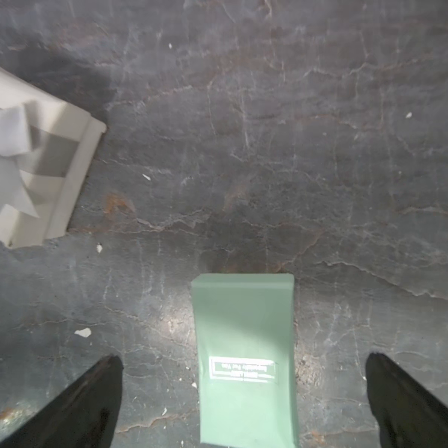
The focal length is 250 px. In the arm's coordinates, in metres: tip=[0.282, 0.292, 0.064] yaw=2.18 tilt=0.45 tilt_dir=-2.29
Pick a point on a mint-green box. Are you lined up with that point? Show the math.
Mint-green box: pixel (243, 312)
Where the gripper would land: (252, 340)
Offset right in the picture: about -0.005 m
Offset up in the picture: about 0.012 m
Picture right, in the arm's axes = (cos(yaw), sin(yaw)) = (cos(2.18), sin(2.18)) = (-0.572, 0.820)
Picture up, in the arm's axes = (-sin(yaw), cos(yaw)) = (-0.820, -0.572)
Move = offset right * picture right + offset up * picture up = -0.005 * (-0.572, 0.820) + 0.012 * (-0.820, -0.572) = (-0.007, -0.011) m
New position = tip + move = (0.282, 0.292) + (-0.007, -0.011) = (0.275, 0.281) m
Length of the move = sqrt((-0.007)^2 + (-0.011)^2) = 0.013 m
Lined up (within 0.02 m)? 0.013 < 0.02, so yes
